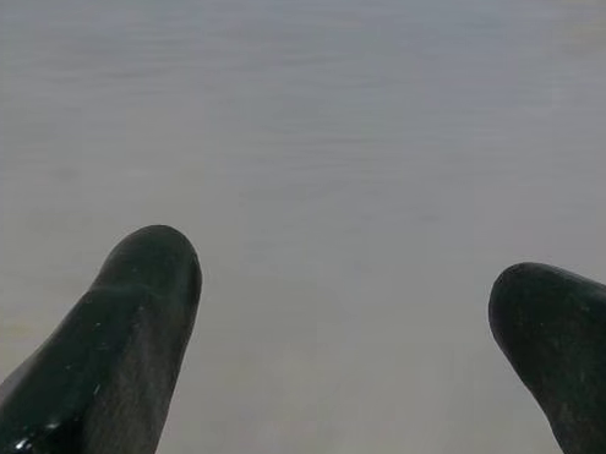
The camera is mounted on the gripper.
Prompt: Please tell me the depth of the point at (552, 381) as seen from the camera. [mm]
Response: 82

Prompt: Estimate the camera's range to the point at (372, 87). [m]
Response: 0.221

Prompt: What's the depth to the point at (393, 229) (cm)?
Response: 27.3

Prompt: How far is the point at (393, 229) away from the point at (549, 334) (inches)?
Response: 7.5

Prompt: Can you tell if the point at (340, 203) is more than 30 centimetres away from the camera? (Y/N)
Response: N

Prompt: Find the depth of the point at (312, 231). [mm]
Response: 262

